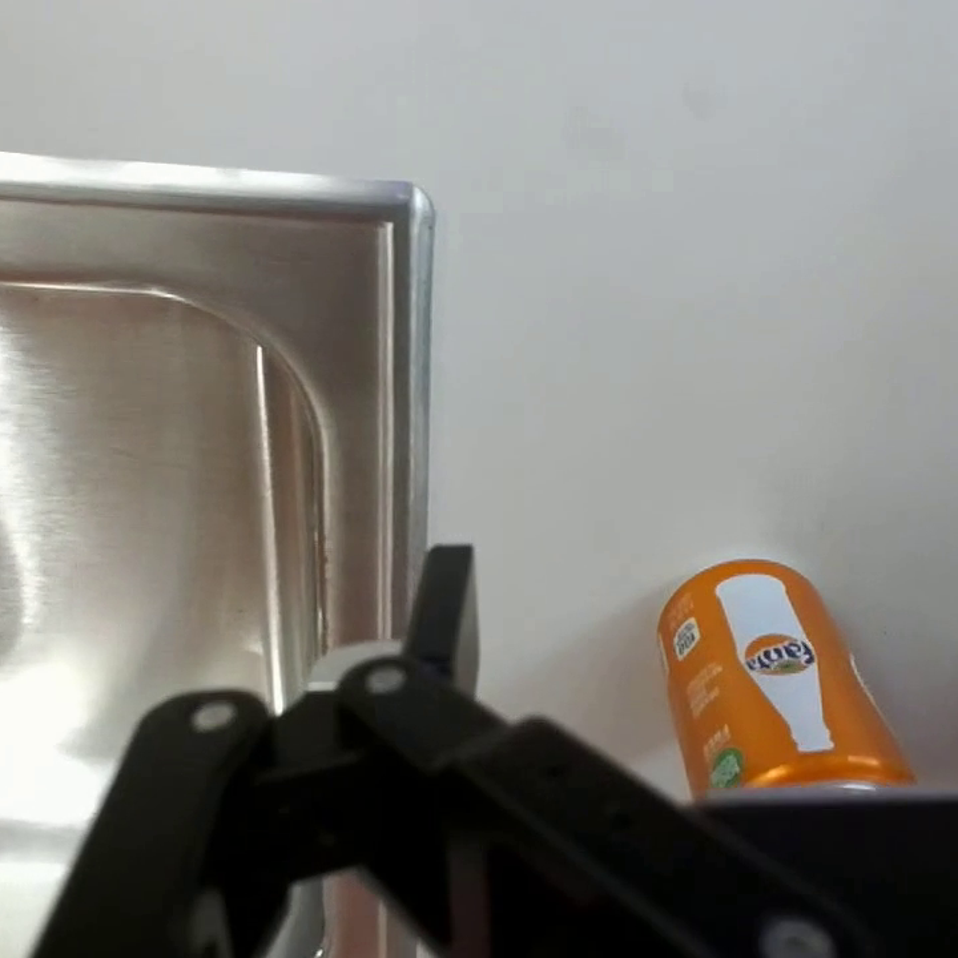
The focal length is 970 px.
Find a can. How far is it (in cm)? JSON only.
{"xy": [776, 679], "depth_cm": 26.2}
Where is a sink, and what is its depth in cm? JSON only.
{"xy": [365, 427], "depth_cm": 29.2}
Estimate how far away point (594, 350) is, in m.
0.286
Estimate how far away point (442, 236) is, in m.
0.272
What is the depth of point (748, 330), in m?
0.285
